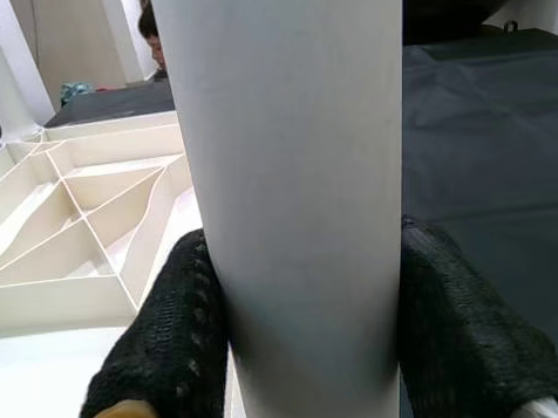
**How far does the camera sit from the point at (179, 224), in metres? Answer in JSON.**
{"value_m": 0.371}

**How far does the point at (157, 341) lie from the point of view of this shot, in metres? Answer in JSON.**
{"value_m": 0.062}

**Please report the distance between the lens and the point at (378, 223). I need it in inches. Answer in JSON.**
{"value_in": 2.7}

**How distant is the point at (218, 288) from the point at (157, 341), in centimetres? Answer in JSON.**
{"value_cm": 1.9}

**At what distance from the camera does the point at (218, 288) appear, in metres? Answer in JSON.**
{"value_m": 0.079}

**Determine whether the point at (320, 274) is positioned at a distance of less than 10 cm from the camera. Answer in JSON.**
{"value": true}

